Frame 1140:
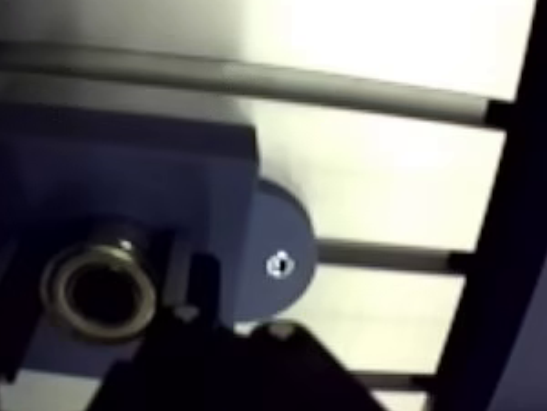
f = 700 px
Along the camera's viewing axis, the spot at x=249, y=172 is 0.17 m out.
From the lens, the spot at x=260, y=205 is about 0.19 m away.
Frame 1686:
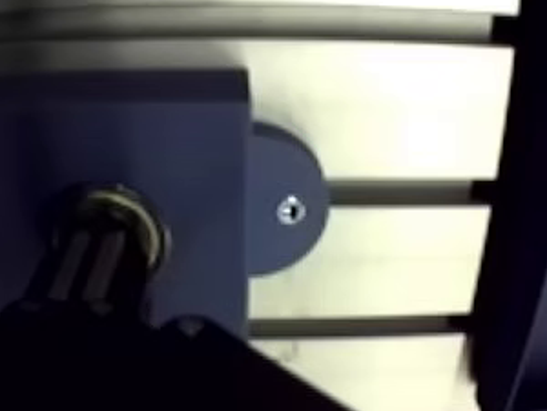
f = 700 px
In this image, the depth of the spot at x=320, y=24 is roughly 0.18 m.
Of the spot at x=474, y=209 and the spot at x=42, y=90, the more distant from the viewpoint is the spot at x=474, y=209.
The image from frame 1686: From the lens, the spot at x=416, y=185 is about 0.21 m away.
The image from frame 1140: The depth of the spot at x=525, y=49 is 0.20 m.
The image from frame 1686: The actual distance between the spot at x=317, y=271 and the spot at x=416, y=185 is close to 0.04 m.
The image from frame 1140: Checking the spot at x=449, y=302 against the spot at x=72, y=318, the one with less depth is the spot at x=72, y=318.
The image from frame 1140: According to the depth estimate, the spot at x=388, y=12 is 0.18 m from the camera.
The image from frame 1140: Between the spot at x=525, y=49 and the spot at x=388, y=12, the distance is 0.05 m.
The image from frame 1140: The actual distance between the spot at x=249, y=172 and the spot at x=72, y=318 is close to 0.06 m.
